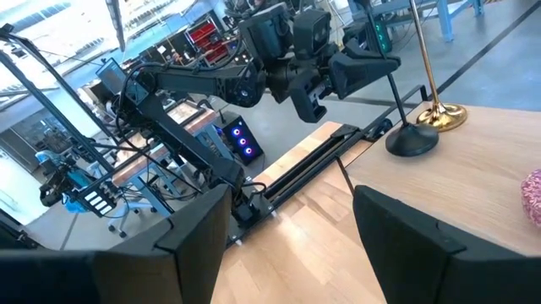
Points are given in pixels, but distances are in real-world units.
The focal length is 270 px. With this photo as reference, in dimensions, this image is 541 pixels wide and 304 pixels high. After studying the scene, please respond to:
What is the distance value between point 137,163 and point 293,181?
4.433 ft

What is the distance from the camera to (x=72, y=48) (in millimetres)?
4068

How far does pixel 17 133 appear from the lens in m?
4.090

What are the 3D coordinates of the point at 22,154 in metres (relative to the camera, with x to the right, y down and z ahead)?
(-3.799, 0.076, 4.183)

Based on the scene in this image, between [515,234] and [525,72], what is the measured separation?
2.403 meters

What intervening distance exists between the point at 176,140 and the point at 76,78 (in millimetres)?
4678

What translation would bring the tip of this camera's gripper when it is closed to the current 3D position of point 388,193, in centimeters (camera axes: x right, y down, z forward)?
(14.5, 3.9, 24.8)

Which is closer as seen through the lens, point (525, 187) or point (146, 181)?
point (525, 187)

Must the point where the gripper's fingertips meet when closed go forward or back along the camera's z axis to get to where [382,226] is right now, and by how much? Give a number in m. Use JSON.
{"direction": "back", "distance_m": 0.025}

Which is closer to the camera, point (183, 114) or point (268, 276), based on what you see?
point (268, 276)

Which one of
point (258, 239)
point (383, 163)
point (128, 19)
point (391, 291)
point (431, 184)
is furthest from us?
point (128, 19)

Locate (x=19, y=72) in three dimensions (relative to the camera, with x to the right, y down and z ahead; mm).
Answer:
(-1353, -421, 1471)

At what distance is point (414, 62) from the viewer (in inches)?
114.19

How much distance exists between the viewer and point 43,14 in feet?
12.600

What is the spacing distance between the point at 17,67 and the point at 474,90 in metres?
2.961

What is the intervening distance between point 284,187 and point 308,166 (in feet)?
0.292

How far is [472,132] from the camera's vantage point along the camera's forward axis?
0.367 m

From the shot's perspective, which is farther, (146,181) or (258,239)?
(146,181)

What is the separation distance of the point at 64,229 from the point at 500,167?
4664mm

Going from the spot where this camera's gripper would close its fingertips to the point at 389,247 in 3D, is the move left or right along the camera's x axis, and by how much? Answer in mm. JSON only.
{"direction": "right", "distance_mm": 25}

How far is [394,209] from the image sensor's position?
0.082 m

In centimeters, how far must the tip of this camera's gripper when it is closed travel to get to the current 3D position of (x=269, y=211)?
56.3

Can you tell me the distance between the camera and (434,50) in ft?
9.499

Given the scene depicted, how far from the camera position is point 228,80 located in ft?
1.503

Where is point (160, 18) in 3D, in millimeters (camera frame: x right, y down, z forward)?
(-1731, -2098, 4325)

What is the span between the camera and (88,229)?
10.916ft

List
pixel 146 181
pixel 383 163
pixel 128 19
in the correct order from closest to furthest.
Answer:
pixel 383 163 → pixel 146 181 → pixel 128 19
